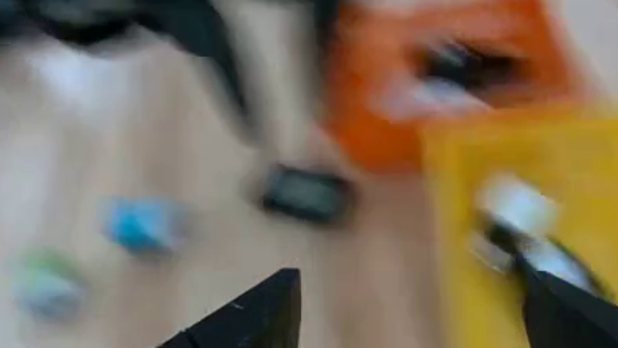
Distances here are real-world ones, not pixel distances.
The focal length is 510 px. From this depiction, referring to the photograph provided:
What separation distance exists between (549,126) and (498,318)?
0.348 ft

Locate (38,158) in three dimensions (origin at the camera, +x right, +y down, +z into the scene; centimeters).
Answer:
(-21.7, -1.2, 44.2)

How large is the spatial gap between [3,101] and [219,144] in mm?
246

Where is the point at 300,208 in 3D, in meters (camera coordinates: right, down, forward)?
(-0.005, 0.022, 0.325)

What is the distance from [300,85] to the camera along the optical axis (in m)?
0.416

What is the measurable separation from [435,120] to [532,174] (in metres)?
0.066

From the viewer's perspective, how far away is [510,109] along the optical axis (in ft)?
0.914

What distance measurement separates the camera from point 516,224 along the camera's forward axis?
25.1 cm

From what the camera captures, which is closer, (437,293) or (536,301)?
(536,301)

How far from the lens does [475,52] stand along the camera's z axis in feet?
1.116

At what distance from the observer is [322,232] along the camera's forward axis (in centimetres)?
32.0

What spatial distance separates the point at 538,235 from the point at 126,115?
0.344m

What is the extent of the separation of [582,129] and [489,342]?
125mm

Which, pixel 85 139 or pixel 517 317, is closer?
pixel 517 317

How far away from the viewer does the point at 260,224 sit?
0.337m

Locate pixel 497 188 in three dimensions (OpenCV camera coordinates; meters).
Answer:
(0.104, 0.008, 0.272)

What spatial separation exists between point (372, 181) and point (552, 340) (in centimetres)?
25.0

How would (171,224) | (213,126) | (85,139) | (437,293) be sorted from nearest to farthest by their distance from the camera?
(437,293)
(171,224)
(213,126)
(85,139)

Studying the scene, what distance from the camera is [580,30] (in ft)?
1.231

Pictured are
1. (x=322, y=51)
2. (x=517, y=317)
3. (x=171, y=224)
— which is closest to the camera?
(x=322, y=51)

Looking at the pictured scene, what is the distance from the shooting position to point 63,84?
50.4 cm

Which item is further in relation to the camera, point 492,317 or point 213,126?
point 213,126

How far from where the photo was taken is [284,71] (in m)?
0.433
